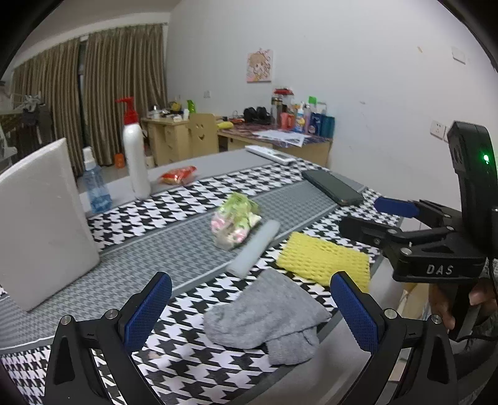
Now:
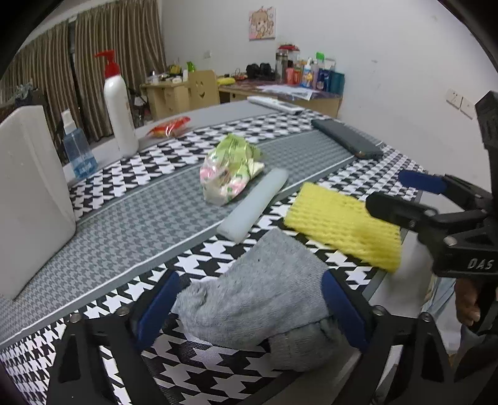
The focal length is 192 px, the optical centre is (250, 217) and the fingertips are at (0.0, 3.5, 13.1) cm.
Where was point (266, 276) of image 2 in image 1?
[263, 300]
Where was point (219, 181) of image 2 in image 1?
[226, 231]
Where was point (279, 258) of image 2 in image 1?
[273, 288]
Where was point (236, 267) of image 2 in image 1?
[241, 295]
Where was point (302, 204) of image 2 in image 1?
[290, 249]
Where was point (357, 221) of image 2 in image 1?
[333, 261]
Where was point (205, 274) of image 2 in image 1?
[218, 301]
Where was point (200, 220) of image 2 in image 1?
[211, 260]
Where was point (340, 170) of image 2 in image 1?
[323, 218]
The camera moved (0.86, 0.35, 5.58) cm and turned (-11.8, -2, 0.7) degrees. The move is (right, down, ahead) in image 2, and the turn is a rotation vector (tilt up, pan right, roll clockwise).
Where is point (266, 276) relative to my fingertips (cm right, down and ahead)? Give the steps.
In image 1: (263, 300)
Lens distortion: too large to triangulate
Depth by eye ≈ 11.1 cm
Right of the camera ≈ 1.0 cm
Down from the camera ≈ 3.6 cm
From the fingertips = (right, down, depth) - fingertips = (1.0, 3.6, 11.1) - (0.0, 3.5, 13.1) = (1.0, 0.1, -2.0) cm
Between the fingers? yes
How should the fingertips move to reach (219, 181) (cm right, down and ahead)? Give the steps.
In image 1: (226, 231)
Lens distortion: small
With the camera's turn undone = (226, 231) rotated by (11.8, 2, -0.7) degrees = (233, 192)
Shift in x = 233 - 219 = 14 px
Pixels from centre = 233 - 250 = -17 px
Depth = (focal length × move right - pixels from centre × move ahead) / shift = (192 × 0.86 - (-17) × 5.58) / 14 = (165.12 - (-94.86)) / 14 = 259.98 / 14 = 18.6 cm
Right of the camera = (x - centre x) × depth / focal length = (219 - 250) × 18.6 / 192 = -3.0 cm
Down from the camera = (y - centre y) × depth / focal length = (181 - 217) × 18.6 / 192 = -3.5 cm
From the fingertips = (right, down, depth) - fingertips = (-3.0, -3.5, 18.6) - (0.0, 3.5, 13.1) = (-3.0, -7.0, 5.5) cm
Between the fingers? no
